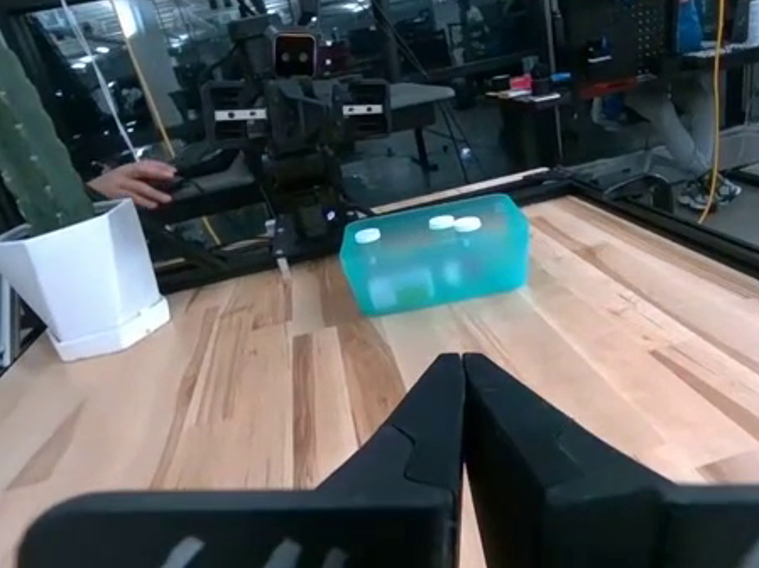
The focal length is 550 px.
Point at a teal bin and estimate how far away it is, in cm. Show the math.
Position in the image: (431, 256)
Edges: (344, 272), (527, 237)
Span in pixels = sqrt((527 - 344)**2 + (272 - 237)**2) = 186 px
Real span ~ 17.4 cm
Depth = focal length * real span / span in pixels = 550 * 17.4 / 186 = 51.5 cm
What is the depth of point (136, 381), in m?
0.497
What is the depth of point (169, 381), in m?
0.486
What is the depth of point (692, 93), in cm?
284.3
